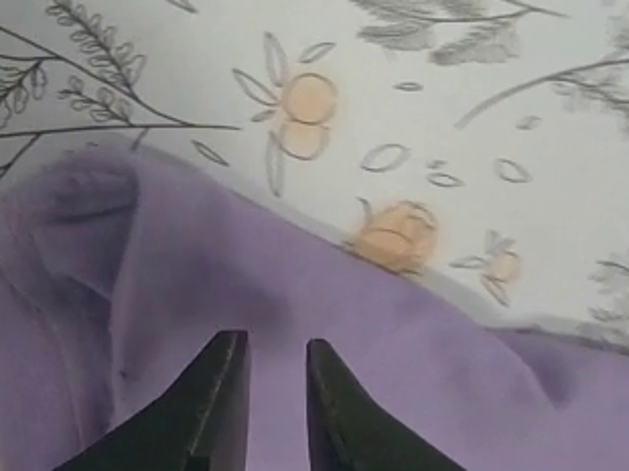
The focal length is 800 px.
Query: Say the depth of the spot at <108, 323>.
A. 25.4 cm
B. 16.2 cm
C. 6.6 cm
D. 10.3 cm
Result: B.
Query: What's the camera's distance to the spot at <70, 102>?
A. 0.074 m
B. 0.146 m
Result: B.
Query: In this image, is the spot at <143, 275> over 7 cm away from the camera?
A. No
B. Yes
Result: B.
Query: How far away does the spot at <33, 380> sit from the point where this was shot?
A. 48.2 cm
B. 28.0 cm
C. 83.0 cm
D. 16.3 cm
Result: D.
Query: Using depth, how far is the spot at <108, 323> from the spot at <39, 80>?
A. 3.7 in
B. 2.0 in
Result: B.
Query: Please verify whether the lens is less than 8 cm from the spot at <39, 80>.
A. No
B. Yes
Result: A.
